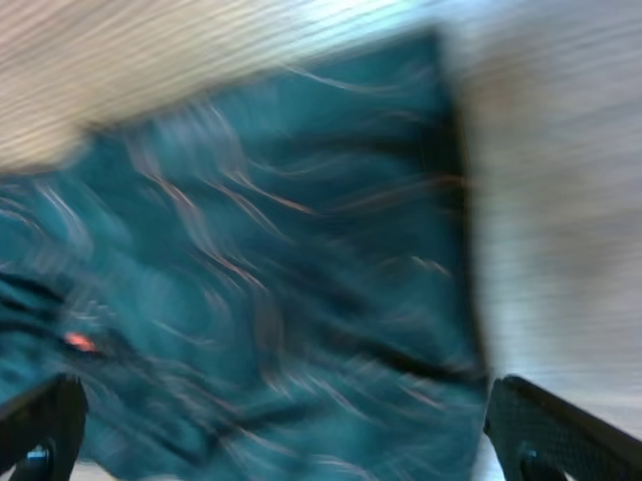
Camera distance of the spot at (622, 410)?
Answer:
Roughly 194 millimetres from the viewpoint.
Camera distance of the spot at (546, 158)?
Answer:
Roughly 162 millimetres from the viewpoint.
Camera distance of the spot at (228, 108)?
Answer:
Roughly 183 millimetres from the viewpoint.
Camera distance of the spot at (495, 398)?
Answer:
Roughly 97 millimetres from the viewpoint.
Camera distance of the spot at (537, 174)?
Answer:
Roughly 165 millimetres from the viewpoint.
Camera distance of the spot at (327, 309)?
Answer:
Roughly 212 millimetres from the viewpoint.
